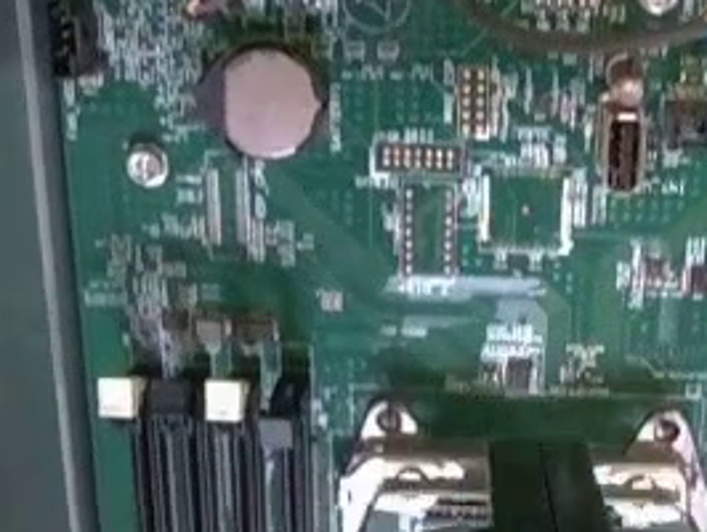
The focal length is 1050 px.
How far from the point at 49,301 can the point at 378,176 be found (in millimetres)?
68

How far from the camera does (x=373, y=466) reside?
0.708 feet

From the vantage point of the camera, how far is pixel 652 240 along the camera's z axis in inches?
7.66

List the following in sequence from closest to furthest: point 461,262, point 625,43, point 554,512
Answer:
point 554,512
point 625,43
point 461,262

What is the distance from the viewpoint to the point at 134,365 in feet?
0.72

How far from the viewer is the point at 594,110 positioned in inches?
7.37

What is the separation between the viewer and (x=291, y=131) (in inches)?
7.54

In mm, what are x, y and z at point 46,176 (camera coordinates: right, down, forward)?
(-57, -17, 201)

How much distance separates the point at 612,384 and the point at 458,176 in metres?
0.05

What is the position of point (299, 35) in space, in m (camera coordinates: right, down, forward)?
(-0.010, -0.042, 0.190)

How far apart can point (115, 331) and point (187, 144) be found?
43mm

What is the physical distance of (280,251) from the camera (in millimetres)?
206

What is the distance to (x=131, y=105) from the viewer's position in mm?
199

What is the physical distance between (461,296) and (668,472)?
0.178ft

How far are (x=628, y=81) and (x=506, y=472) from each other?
0.07 metres

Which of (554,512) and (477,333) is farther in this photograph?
(477,333)

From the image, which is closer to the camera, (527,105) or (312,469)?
(527,105)

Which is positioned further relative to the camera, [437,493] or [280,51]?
[437,493]

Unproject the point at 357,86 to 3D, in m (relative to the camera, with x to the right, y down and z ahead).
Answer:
(0.001, -0.033, 0.192)

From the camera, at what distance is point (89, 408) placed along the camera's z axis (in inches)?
8.80

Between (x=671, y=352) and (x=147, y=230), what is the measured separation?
105 mm

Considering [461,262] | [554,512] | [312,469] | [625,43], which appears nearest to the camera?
[554,512]

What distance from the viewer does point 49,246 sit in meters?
0.20
